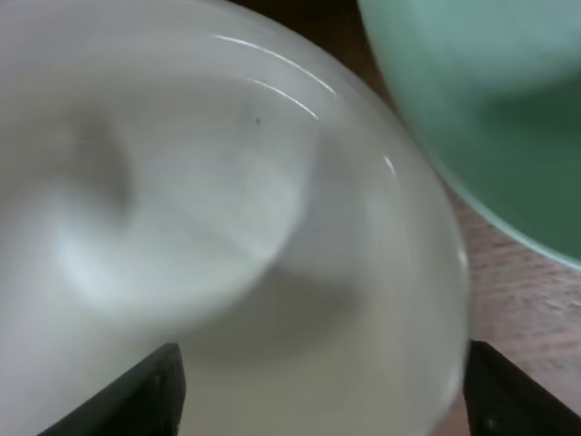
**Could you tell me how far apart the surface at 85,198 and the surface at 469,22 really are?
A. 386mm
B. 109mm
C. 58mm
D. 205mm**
B. 109mm

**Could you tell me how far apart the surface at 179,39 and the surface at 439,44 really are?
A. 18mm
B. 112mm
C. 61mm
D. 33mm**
C. 61mm

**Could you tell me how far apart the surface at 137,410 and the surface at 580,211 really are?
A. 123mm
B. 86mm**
B. 86mm

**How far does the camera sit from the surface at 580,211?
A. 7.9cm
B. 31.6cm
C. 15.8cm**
A. 7.9cm

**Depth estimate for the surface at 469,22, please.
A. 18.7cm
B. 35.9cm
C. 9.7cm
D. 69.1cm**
C. 9.7cm

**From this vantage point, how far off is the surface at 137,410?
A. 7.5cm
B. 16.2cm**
A. 7.5cm

